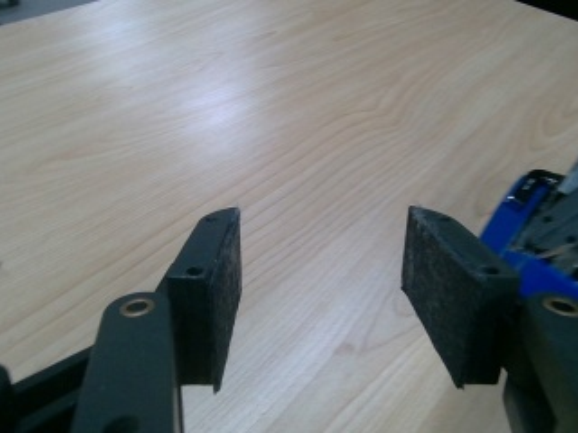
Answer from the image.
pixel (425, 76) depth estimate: 0.372 m.
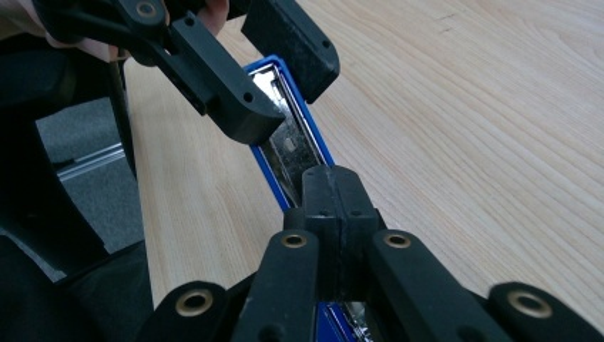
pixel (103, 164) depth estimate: 1.177 m.
